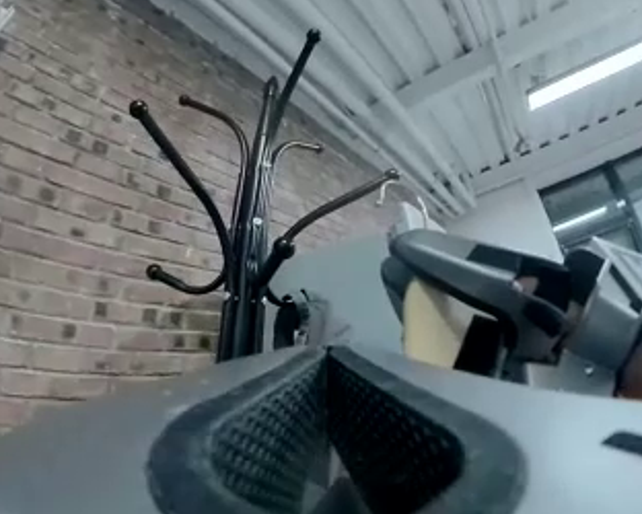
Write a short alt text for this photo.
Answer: A low, tilted view from a gripper camera shows a black coat stand by a brick wall under a white ceiling.
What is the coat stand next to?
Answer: A brick wall
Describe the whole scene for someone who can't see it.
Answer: The camera looks upward in an indoor room, with grey gripper parts with dark textured pads at the bottom of the view. A black stand with curved, ball-tipped arms rises in front of a brick wall, and grey and black mechanical equipment is on the right. Above is a white ceiling with beams, pipes and a bright strip light.
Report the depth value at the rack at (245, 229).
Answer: 41 cm.
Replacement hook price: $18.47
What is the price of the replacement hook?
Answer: $18.47
